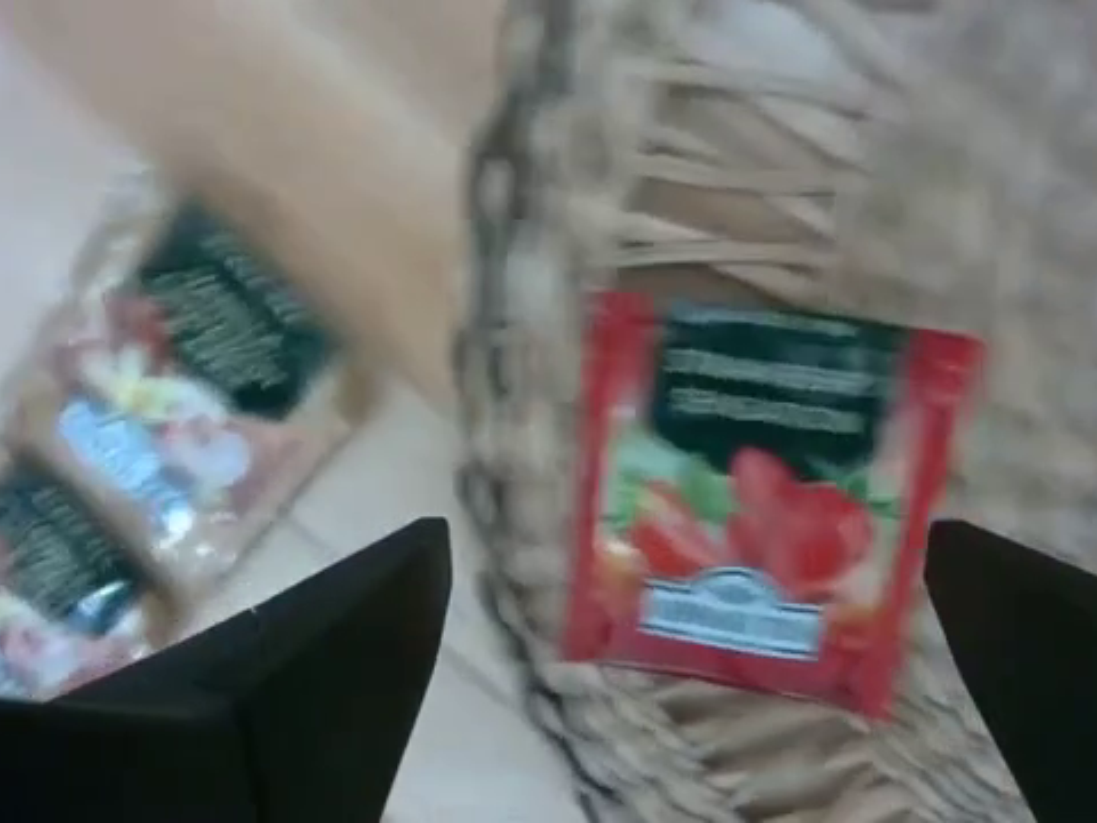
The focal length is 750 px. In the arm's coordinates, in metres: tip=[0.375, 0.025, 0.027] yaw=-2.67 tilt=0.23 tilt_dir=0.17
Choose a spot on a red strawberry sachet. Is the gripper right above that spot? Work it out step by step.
Red strawberry sachet: pixel (766, 437)
Going straight down, the gripper lands at: (712, 473)
Error right in the picture: about 0.009 m
Error up in the picture: about 0.008 m
Picture right, in the arm's axes = (cos(yaw), sin(yaw)) = (cos(-2.67), sin(-2.67)) = (-0.891, -0.454)
Picture up, in the arm's axes = (-sin(yaw), cos(yaw)) = (0.454, -0.891)
Move = error right * picture right + error up * picture up = 0.009 * (-0.891, -0.454) + 0.008 * (0.454, -0.891) = (-0.004, -0.011) m
New position = tip + move = (0.375, 0.025) + (-0.004, -0.011) = (0.371, 0.014) m
Distance to move = sqrt((-0.004)^2 + (-0.011)^2) = 0.012 m
Lined up (within 0.02 m)? 0.012 < 0.02, so yes
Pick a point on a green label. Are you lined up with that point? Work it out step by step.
Green label: pixel (247, 334)
Going straight down, the gripper lands at: (712, 473)
Error right in the picture: about -0.096 m
Error up in the picture: about 0.022 m
Picture right, in the arm's axes = (cos(yaw), sin(yaw)) = (cos(-2.67), sin(-2.67)) = (-0.891, -0.454)
Picture up, in the arm's axes = (-sin(yaw), cos(yaw)) = (0.454, -0.891)
Move = error right * picture right + error up * picture up = -0.096 * (-0.891, -0.454) + 0.022 * (0.454, -0.891) = (0.096, 0.024) m
New position = tip + move = (0.375, 0.025) + (0.096, 0.024) = (0.471, 0.049) m
Distance to move = sqrt(0.096^2 + 0.024^2) = 0.099 m
Lined up (within 0.02 m)? 0.099 >= 0.02, so no
